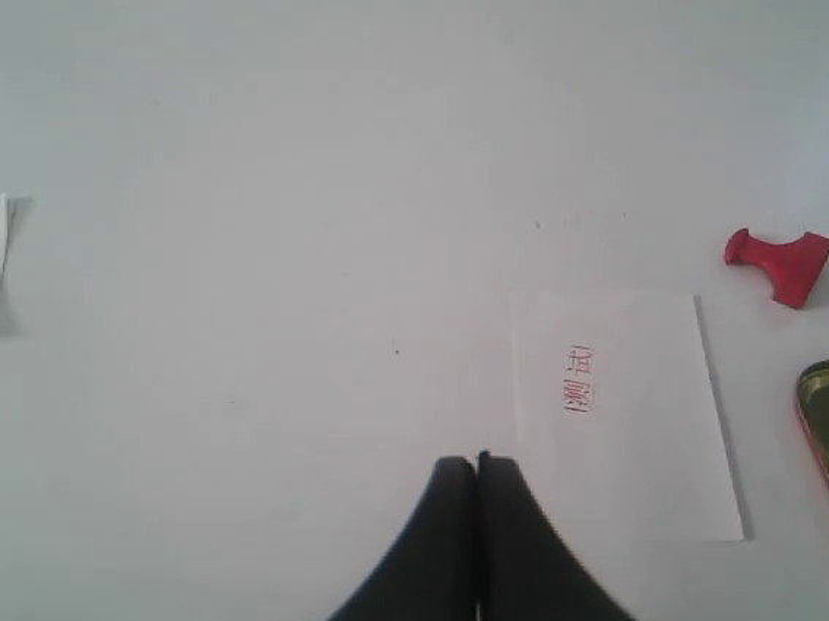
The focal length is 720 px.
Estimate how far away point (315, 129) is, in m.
0.489
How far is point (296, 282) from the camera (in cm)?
41.6
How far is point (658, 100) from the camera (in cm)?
52.0
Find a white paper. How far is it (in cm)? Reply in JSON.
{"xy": [622, 444], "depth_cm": 36.5}
